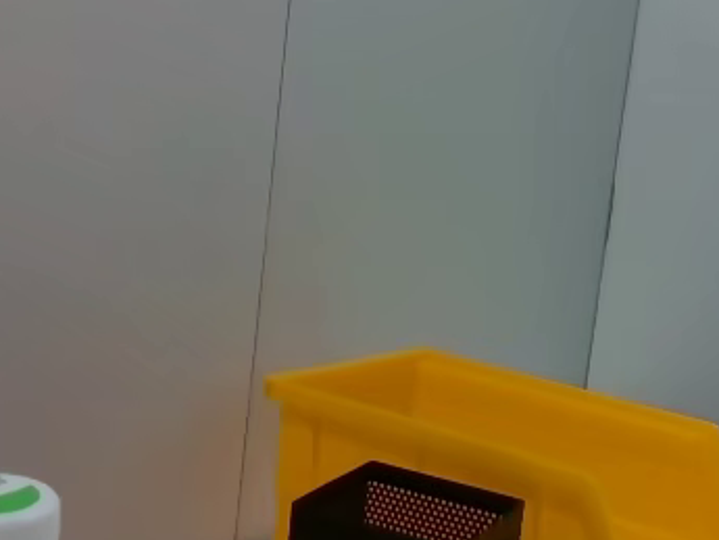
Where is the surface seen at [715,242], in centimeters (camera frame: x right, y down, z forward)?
(29.8, -2.3, 106.4)

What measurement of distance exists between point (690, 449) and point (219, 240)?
0.852 ft

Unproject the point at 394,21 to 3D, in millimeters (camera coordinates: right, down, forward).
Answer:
(21, -148, 753)

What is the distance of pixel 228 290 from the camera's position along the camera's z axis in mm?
667

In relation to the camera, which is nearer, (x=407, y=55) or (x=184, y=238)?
(x=184, y=238)

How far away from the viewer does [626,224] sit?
1.055m

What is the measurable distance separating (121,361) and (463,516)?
186 mm

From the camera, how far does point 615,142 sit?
1046 millimetres

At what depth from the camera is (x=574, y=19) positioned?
3.103ft

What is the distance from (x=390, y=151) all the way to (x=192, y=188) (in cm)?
17.7

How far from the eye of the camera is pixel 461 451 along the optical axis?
560mm

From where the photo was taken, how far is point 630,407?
2.156 feet

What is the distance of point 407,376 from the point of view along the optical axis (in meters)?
0.717

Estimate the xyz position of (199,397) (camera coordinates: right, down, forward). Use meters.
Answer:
(-0.084, 0.066, 0.664)

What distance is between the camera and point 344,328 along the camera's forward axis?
764mm

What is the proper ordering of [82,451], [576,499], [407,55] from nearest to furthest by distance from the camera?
[576,499]
[82,451]
[407,55]

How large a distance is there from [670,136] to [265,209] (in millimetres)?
485

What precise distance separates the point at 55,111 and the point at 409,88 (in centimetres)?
28.3

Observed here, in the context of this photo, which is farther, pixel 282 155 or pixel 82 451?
pixel 282 155

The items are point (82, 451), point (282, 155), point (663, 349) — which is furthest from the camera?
point (663, 349)

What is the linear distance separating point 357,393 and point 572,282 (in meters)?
0.390

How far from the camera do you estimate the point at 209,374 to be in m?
0.668
